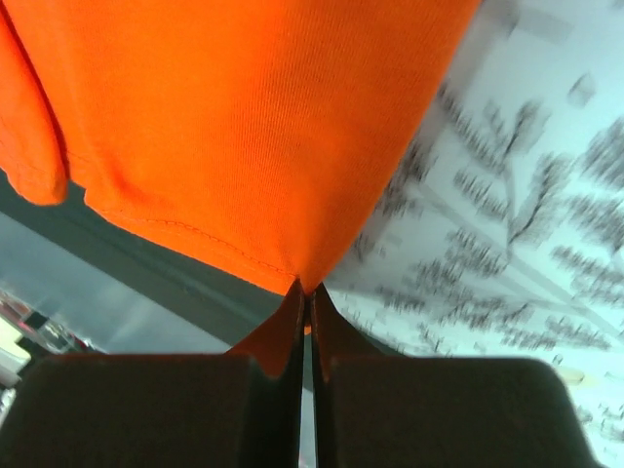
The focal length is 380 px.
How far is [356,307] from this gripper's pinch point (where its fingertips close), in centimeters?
2.2

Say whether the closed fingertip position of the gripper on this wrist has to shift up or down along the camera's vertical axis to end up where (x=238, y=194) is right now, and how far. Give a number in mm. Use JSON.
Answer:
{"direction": "up", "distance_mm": 33}

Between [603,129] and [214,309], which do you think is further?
[214,309]

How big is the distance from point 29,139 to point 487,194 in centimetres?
17.1

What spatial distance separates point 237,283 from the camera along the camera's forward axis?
186mm

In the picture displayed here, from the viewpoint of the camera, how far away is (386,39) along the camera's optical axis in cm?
7.3

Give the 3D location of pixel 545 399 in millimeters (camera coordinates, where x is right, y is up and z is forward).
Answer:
(19, -13, 31)

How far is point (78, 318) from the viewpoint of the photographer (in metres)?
0.471

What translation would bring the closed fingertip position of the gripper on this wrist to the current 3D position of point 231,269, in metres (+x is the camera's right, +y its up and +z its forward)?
(-0.032, 0.006, 0.008)

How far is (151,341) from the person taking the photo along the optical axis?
1.246 feet

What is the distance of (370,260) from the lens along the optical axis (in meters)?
0.129

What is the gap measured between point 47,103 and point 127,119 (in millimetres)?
44

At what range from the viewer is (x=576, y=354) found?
118 mm

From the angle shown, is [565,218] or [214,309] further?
[214,309]

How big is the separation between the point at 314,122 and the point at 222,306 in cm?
15.1

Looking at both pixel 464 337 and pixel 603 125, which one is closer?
pixel 603 125

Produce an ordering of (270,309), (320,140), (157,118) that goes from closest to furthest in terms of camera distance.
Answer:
1. (320,140)
2. (157,118)
3. (270,309)

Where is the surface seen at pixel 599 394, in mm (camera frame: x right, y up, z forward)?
(97, -53, 128)

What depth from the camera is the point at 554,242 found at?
3.61 inches

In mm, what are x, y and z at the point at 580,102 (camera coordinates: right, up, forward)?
(48, 24, 68)

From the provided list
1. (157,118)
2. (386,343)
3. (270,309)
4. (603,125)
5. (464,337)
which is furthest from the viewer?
(270,309)

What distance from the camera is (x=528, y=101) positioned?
71 millimetres

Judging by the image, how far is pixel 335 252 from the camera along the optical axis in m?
0.122

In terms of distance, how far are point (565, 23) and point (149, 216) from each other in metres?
0.146

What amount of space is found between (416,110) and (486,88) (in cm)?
1.4

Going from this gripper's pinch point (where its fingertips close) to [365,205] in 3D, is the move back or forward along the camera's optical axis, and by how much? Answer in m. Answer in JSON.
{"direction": "back", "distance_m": 0.043}
